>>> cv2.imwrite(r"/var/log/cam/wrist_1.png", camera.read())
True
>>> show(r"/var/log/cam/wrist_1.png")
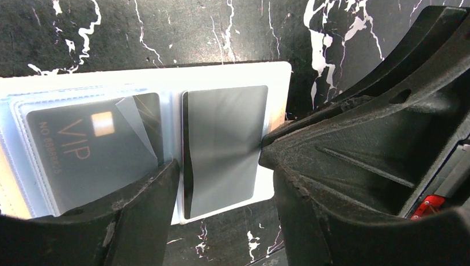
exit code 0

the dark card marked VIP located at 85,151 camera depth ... 12.0 centimeters
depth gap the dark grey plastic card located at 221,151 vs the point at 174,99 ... 2.3 centimeters
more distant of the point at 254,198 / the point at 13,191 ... the point at 254,198
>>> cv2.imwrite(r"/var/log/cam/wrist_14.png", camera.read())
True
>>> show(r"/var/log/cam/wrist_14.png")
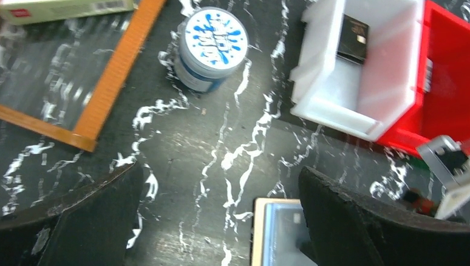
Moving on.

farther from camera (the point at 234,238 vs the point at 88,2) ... the point at 234,238
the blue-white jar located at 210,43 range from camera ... 24.2 centimeters
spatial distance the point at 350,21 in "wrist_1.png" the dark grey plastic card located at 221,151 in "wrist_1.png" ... 11.9 centimeters
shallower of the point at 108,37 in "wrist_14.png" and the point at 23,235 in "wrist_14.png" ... the point at 23,235 in "wrist_14.png"
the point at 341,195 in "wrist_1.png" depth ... 13.6 centimeters
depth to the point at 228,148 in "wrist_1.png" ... 15.4 centimeters
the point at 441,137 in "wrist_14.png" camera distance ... 22.0 centimeters
